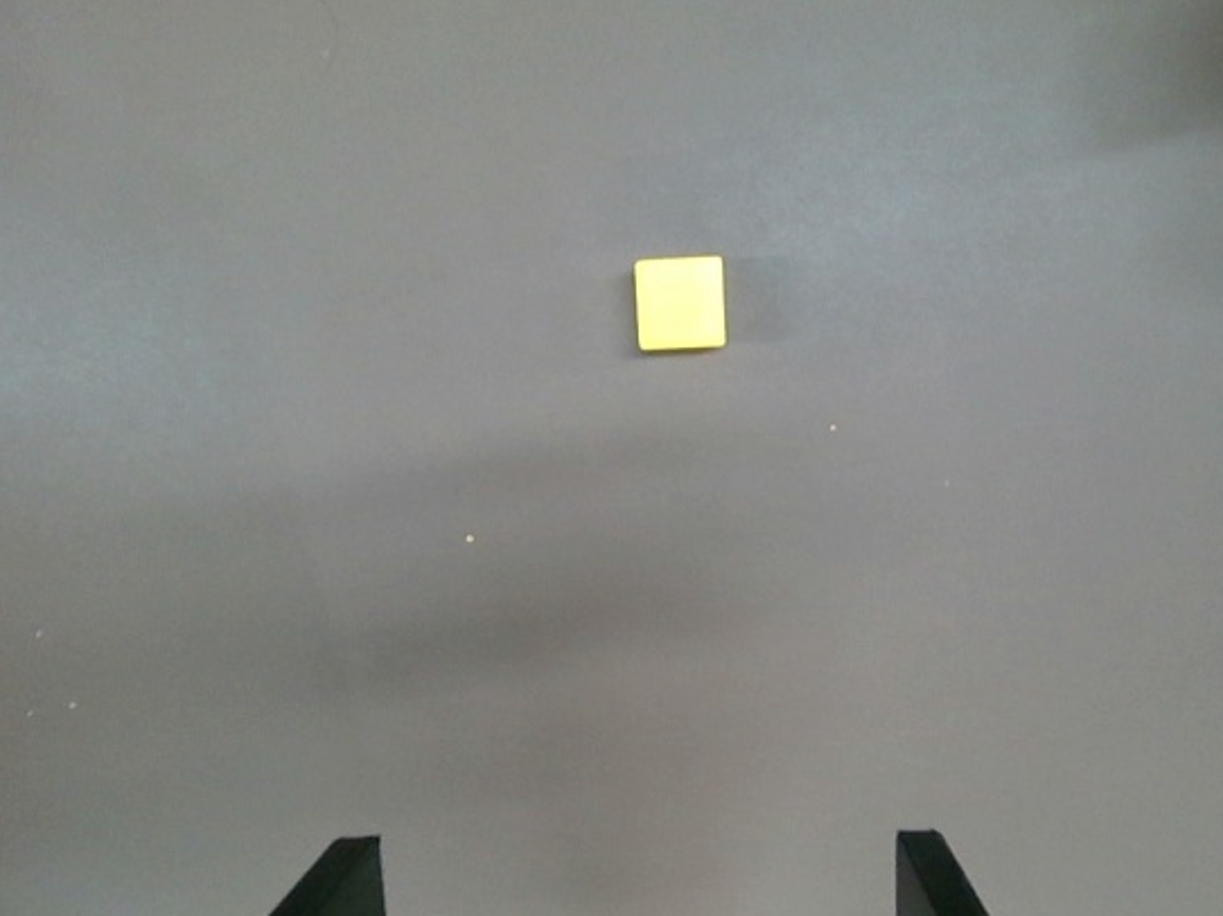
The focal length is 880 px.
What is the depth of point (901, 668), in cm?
58.7
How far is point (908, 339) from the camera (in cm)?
53.5
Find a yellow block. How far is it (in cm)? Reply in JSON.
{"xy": [678, 301], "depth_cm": 49.1}
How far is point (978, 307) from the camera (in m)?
0.53
